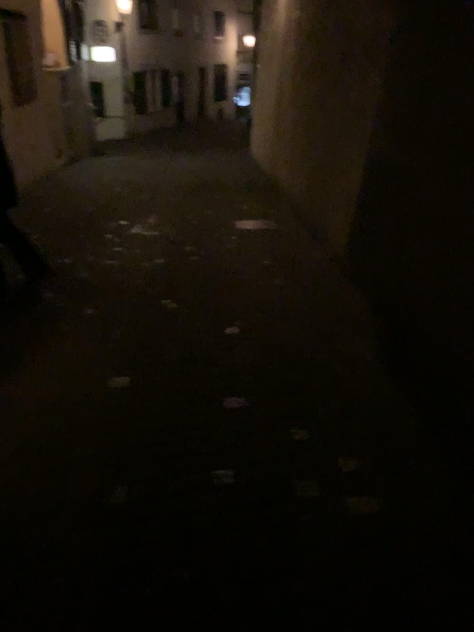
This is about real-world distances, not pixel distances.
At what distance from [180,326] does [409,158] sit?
1733 mm

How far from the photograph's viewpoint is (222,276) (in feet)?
14.6

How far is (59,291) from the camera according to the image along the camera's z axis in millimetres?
4035

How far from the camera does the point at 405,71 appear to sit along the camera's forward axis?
2.78 m

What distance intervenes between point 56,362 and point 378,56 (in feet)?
9.29

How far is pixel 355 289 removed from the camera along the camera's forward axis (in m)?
3.88

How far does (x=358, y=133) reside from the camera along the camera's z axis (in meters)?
3.98

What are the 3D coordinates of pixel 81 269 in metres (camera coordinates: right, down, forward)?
(-1.36, -0.35, 4.62)

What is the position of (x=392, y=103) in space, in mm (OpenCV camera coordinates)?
(901, -1182, 3023)

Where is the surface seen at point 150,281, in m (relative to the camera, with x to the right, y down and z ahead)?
(-0.70, -0.23, 4.33)

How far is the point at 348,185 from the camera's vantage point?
4113mm

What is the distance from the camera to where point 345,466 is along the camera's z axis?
205 centimetres

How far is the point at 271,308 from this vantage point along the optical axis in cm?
371

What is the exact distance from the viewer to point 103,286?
4203mm
